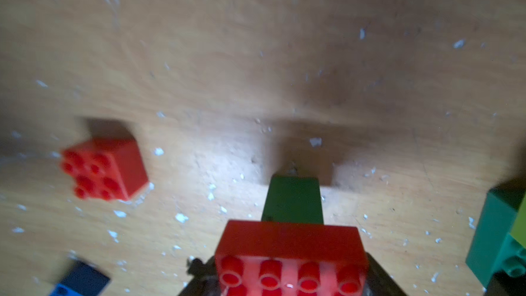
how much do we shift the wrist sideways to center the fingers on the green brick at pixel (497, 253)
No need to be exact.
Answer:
131 millimeters right
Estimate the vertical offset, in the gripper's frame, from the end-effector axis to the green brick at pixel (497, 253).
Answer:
20 millimeters down
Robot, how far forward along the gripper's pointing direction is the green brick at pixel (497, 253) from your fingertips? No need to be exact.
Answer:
~22 millimeters
